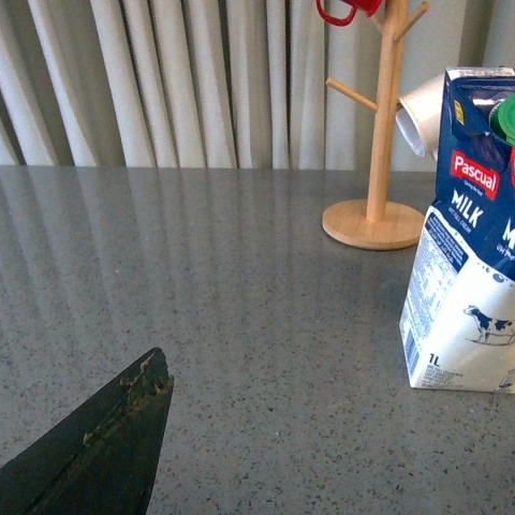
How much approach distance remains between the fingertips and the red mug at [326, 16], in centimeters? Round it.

40 centimeters or so.

